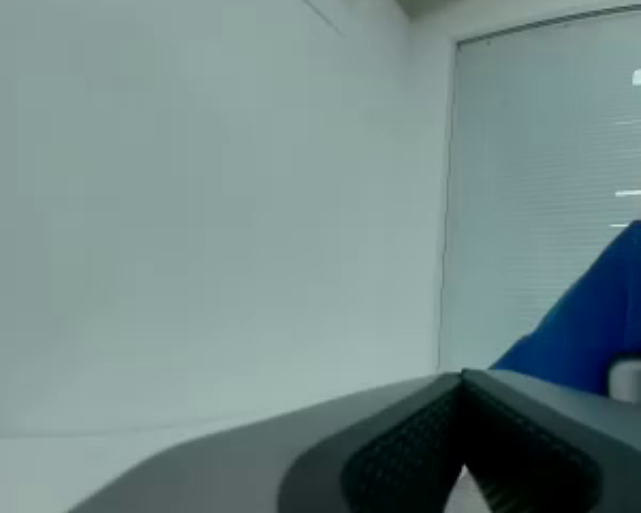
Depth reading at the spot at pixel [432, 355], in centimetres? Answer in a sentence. Measured from the camera, the spot at pixel [432, 355] is 115.2 cm away.
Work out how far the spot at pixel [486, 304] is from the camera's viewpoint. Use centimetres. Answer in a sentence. The spot at pixel [486, 304] is at a depth of 104.0 cm.
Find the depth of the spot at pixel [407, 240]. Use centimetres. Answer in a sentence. Measured from the camera, the spot at pixel [407, 240] is 128.3 cm away.
